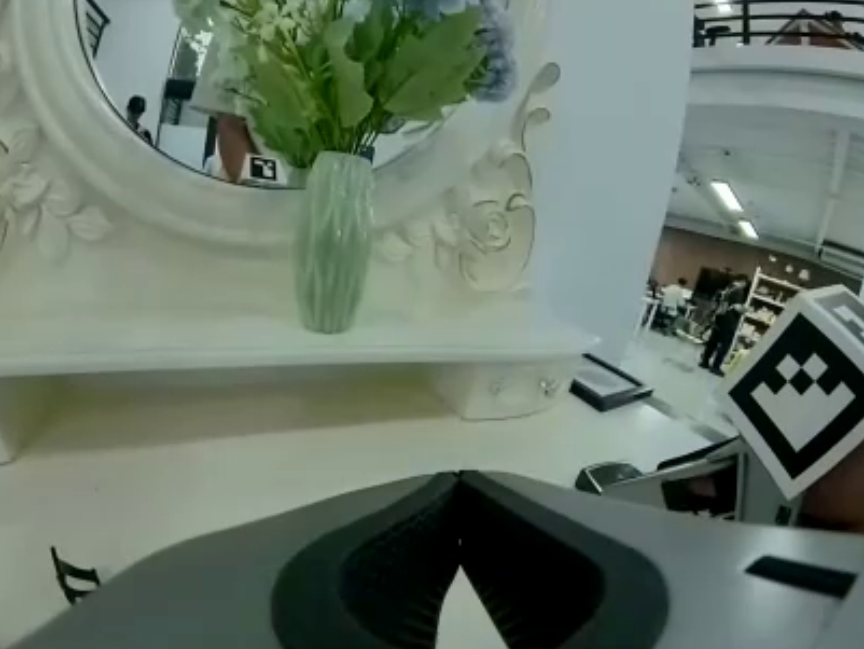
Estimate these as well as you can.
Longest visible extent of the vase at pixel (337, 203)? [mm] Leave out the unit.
124
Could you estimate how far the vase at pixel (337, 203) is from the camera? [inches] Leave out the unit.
7.8
